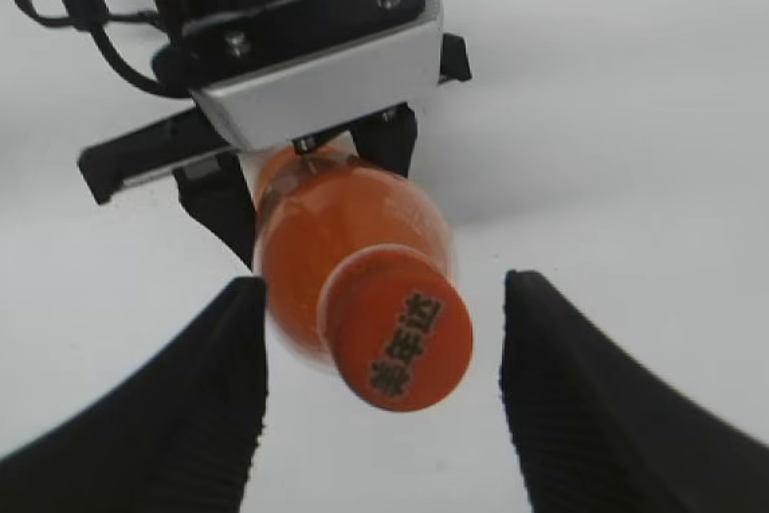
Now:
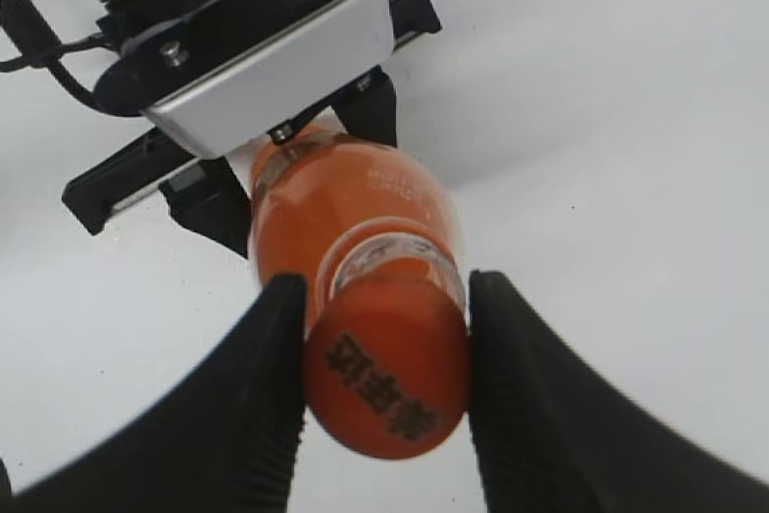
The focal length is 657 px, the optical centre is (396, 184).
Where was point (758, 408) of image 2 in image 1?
hidden
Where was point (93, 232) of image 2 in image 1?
[100, 203]
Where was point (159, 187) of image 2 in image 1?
[172, 172]
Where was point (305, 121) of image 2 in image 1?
[329, 138]
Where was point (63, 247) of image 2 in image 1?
[52, 210]
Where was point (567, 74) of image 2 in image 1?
[575, 145]
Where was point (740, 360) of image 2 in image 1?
hidden
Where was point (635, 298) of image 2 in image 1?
hidden
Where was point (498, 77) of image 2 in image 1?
[510, 133]
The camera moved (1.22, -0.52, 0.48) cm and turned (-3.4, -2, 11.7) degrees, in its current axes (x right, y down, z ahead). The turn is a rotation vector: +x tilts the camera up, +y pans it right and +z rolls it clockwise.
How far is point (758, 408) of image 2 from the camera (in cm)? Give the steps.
Same point in image 1: hidden, so can't triangulate
Depth ≈ 40.5 cm
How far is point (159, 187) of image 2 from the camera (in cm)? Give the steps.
Same point in image 1: (172, 172)
Lens distortion: small
With the camera's turn undone = (172, 172) rotated by (3.4, 2, -11.7) degrees = (195, 176)
Disparity in x = 195 - 159 = 36 px
Pixels from centre = 195 - 396 = -201 px
Depth = (focal length × move right - pixels from centre × move ahead) / disparity = (657 × 1.22 - (-201) × 0.48) / 36 = (801.54 - (-96.48)) / 36 = 898.02 / 36 = 24.9 cm
